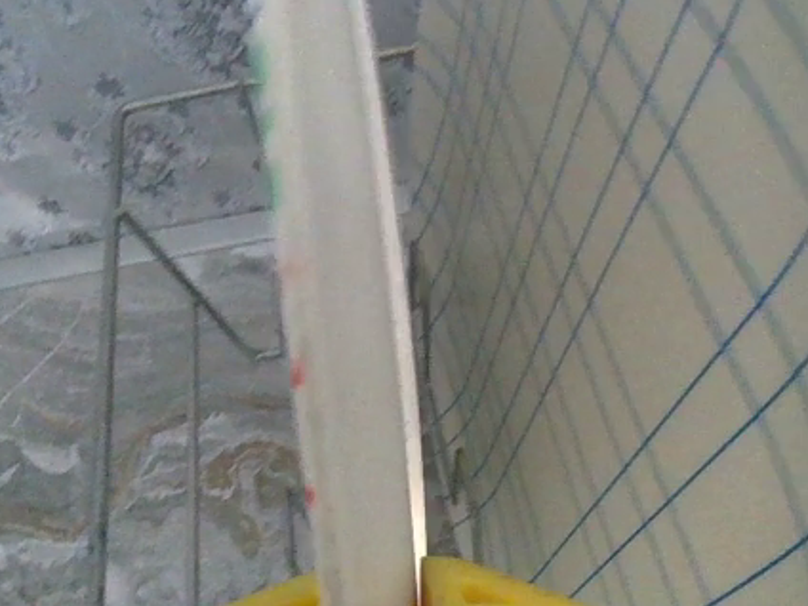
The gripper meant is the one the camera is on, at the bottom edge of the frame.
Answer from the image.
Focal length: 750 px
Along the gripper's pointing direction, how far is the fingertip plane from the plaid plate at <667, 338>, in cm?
approximately 5.3 cm
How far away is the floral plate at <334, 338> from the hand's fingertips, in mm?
approximately 49 mm
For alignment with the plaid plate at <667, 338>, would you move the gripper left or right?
right
